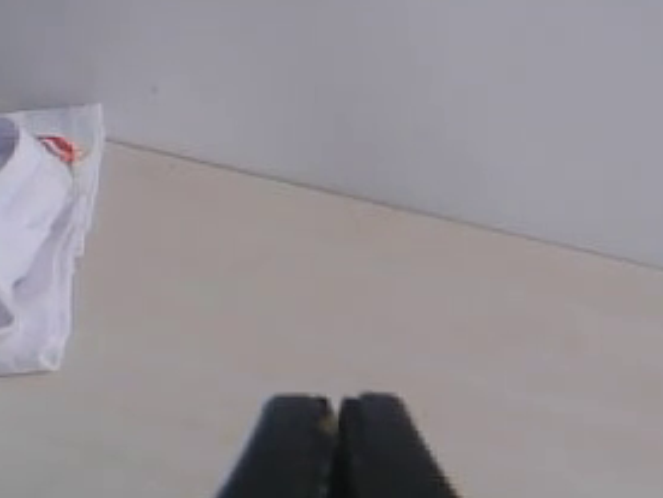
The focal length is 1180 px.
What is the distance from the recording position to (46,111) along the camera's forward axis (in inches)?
29.32

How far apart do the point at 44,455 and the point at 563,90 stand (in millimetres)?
305

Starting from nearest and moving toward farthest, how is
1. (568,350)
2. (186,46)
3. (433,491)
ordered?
(433,491) → (568,350) → (186,46)

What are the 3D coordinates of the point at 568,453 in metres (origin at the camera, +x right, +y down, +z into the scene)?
(0.105, 0.090, 0.534)

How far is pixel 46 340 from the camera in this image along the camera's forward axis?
0.58 m

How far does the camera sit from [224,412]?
55.3 cm

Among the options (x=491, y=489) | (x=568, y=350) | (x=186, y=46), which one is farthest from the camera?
(x=186, y=46)

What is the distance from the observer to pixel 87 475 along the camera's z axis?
1.712 feet

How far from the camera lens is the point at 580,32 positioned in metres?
0.57

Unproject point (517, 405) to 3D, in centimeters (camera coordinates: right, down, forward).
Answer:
(8.6, 7.2, 55.7)

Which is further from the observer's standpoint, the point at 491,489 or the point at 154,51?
the point at 154,51

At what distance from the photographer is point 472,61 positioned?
23.98 inches

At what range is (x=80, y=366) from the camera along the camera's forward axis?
57.7 cm

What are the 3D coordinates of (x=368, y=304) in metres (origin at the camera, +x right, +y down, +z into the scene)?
(0.019, 0.028, 0.616)

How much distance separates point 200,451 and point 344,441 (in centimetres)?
43.9

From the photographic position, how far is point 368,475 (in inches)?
3.91

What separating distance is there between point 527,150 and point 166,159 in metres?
0.23

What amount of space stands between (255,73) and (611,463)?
28.9 centimetres

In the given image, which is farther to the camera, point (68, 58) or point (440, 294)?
point (68, 58)

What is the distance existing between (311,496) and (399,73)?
548 millimetres

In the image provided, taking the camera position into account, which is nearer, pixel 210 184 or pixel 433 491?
pixel 433 491

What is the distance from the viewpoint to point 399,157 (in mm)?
665

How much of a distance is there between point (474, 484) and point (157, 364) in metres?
0.16
